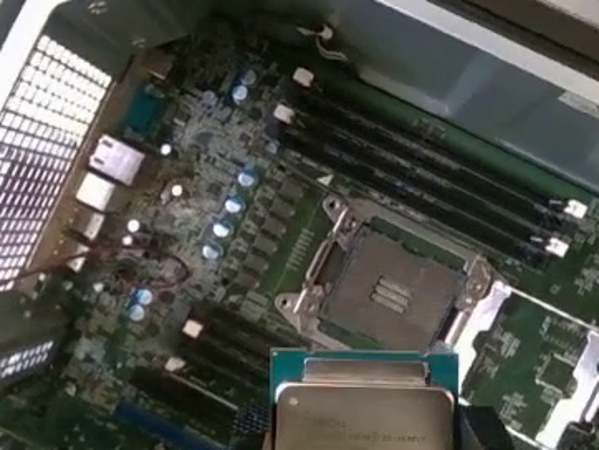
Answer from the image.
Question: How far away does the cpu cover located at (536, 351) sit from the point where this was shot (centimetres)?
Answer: 32.6 cm.

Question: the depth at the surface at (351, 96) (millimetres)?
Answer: 333 mm.

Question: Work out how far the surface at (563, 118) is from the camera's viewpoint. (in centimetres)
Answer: 24.3 cm.

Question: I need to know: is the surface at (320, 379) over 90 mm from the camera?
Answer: Yes.

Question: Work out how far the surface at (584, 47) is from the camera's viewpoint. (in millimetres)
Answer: 179 mm.

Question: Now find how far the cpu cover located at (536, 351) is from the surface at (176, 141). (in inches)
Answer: 8.4 in.

